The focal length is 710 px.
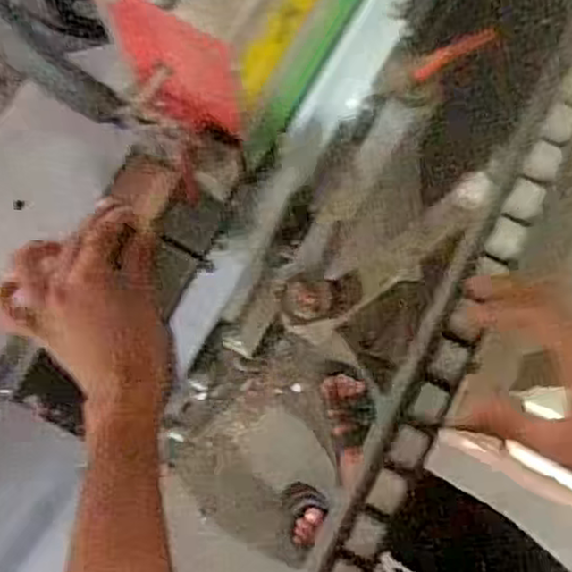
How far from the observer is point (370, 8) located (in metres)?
0.706

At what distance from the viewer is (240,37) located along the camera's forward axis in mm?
412

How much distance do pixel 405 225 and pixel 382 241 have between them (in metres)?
0.034

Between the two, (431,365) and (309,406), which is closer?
(431,365)

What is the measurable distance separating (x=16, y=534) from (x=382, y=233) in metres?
0.567

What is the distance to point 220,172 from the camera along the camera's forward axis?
53.7cm

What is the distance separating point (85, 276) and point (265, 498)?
3.489 feet

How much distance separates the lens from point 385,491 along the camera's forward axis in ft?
1.952

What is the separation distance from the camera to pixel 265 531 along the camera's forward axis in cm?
147.5

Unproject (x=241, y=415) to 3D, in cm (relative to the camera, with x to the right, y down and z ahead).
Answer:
(-9.2, 27.0, 147.3)

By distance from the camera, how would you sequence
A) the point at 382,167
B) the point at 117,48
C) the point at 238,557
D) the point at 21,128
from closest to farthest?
the point at 117,48
the point at 21,128
the point at 382,167
the point at 238,557

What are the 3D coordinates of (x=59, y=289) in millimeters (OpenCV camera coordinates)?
(-162, 2, 513)

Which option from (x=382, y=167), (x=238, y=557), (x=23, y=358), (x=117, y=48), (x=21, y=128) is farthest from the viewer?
(x=238, y=557)

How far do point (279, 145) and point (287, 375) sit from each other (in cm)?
92.8

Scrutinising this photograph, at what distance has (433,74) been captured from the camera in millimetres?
840

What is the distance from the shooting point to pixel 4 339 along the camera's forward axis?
59.2 cm

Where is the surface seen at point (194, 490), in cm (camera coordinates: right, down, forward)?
(-18.6, 41.6, 143.0)

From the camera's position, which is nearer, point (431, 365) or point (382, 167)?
point (431, 365)

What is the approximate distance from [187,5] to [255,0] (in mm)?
40

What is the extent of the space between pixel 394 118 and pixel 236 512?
3.100 feet

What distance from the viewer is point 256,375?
1.485 meters

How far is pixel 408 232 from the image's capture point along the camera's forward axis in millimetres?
858

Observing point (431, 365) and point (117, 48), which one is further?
point (431, 365)
